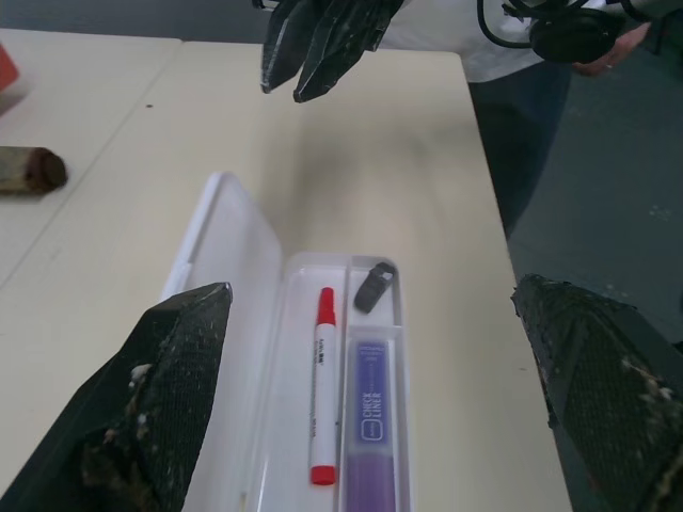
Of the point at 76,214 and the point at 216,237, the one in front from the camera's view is the point at 216,237.
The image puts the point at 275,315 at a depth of 0.298 m.
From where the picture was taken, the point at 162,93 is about 0.517 m away.
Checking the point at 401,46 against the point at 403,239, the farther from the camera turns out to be the point at 401,46.
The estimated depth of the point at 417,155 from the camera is 0.426 m.
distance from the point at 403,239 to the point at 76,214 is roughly 0.288 m
